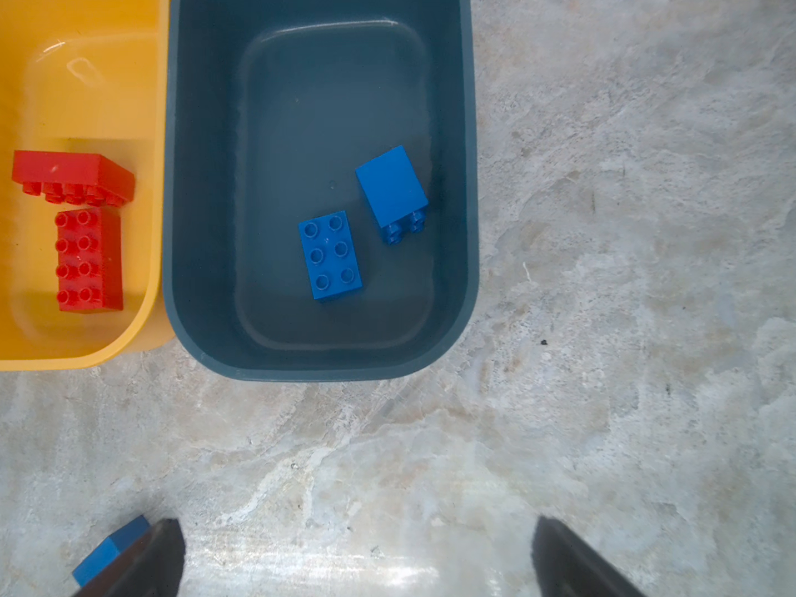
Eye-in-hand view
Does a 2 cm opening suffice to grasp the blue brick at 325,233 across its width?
nope

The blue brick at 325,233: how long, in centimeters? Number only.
4.9

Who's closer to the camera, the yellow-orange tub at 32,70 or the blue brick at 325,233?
blue brick

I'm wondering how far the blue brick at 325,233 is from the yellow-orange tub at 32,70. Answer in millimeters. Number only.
259

